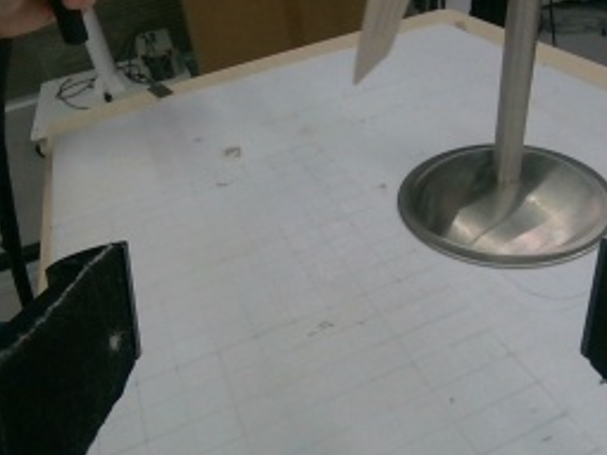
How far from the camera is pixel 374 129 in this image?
0.484 meters

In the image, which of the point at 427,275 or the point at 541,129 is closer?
the point at 427,275

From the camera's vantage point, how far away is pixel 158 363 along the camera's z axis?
0.295 m

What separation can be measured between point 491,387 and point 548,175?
0.190 metres

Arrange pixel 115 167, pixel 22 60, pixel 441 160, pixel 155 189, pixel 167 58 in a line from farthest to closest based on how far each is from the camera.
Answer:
1. pixel 22 60
2. pixel 167 58
3. pixel 115 167
4. pixel 155 189
5. pixel 441 160

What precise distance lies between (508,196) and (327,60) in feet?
1.173

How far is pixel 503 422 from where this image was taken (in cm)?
23.5

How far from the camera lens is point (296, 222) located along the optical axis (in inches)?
15.11

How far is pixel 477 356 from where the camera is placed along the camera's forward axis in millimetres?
268

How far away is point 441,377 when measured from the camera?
0.854 feet

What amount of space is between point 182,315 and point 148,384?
0.052m

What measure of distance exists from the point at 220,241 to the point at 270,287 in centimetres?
6.7

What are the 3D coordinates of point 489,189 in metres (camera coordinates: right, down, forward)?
(0.132, -0.027, 0.369)

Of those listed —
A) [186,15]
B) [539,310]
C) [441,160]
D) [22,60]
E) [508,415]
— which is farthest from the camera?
[22,60]

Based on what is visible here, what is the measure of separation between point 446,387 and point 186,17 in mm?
1901

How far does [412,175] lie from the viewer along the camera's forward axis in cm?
40.8

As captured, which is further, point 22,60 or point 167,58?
point 22,60

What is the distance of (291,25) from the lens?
199.1cm

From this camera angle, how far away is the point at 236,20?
1.932 metres

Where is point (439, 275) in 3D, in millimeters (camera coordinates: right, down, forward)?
(84, 30, 319)

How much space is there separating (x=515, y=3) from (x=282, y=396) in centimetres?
25.1

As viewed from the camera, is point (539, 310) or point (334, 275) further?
point (334, 275)

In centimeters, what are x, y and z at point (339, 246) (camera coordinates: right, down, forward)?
(2.5, 1.3, 35.5)
